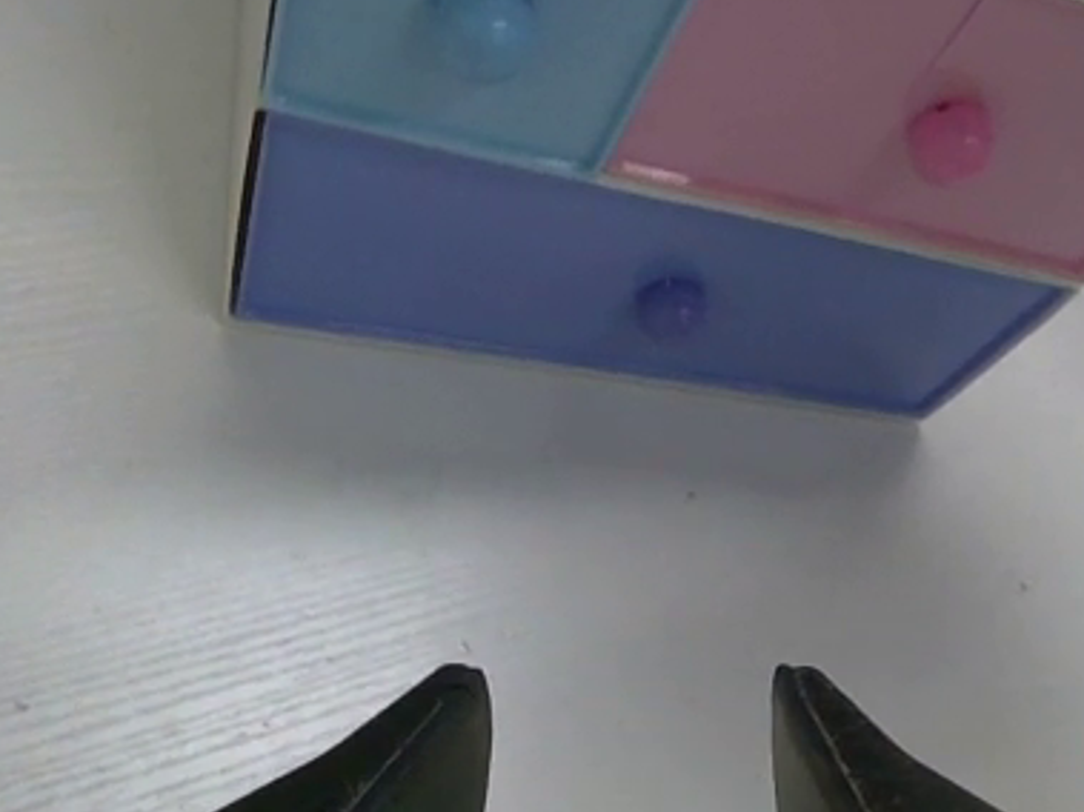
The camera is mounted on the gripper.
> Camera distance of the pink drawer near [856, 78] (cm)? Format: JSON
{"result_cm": 24.5}
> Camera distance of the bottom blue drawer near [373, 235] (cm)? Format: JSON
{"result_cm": 27.5}
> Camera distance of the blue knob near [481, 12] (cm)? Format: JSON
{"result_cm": 21.6}
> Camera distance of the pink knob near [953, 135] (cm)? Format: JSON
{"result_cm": 25.5}
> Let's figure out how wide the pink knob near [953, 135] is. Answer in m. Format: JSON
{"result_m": 0.018}
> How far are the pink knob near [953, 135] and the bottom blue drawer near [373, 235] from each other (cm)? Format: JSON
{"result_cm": 14.1}
